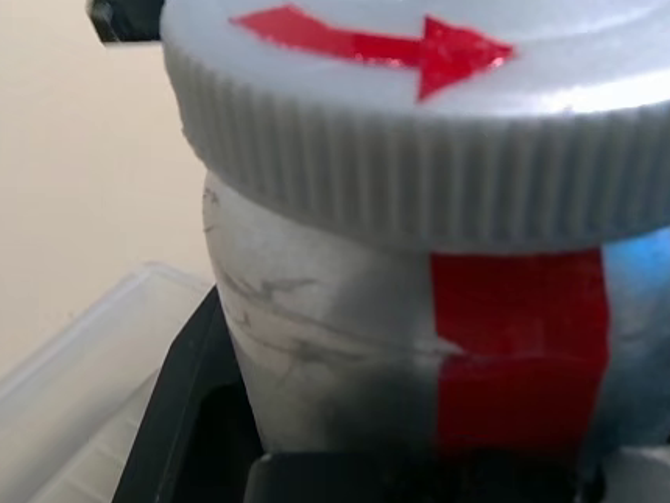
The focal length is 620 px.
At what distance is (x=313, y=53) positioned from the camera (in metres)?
0.056

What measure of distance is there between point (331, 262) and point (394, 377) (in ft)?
0.046

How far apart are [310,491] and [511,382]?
0.023 metres

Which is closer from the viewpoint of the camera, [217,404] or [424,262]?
[424,262]

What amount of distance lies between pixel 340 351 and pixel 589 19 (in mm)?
43

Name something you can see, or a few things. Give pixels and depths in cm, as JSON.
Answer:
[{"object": "grey cap", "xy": [490, 52], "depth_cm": 5.4}]

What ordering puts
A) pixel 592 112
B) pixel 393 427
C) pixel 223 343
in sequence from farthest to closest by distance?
pixel 223 343, pixel 393 427, pixel 592 112

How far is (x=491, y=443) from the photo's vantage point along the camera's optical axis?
6.5 cm

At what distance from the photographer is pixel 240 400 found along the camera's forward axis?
0.089 metres

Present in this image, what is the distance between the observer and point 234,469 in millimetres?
90

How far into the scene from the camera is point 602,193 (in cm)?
5.1

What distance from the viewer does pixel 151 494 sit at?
76 millimetres

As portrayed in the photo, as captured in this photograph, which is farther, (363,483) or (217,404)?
(217,404)

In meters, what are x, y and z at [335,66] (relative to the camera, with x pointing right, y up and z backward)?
(0.000, 0.017, -0.054)

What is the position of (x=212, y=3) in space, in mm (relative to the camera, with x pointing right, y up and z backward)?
(-13, 27, -67)

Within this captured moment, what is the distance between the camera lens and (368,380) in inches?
2.60

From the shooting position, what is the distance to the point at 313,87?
52 millimetres
